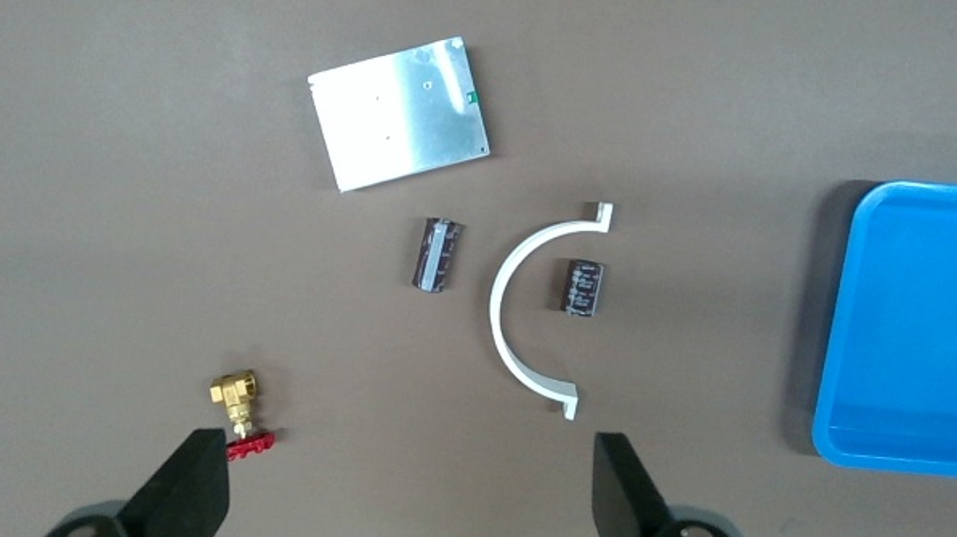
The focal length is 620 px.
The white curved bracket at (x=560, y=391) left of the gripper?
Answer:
No.
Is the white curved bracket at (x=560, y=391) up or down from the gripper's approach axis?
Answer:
Down.
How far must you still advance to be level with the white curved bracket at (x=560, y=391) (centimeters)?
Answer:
Around 39.0 centimeters.
